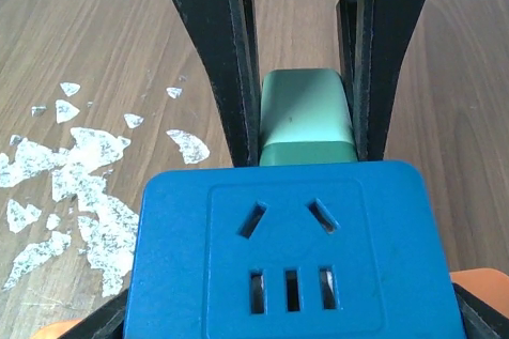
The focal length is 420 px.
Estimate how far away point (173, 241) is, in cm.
7.9
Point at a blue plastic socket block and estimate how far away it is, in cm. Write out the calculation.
Pixel: (290, 297)
Edge pixels: (129, 290), (452, 290)
Size in pixels = 452 − 129 = 323 px
Real size ≈ 5.8 cm
Depth = focal length × real size ÷ size in pixels = 420 × 5.8 ÷ 323 = 7.5 cm
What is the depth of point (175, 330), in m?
0.070
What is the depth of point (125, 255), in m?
0.175
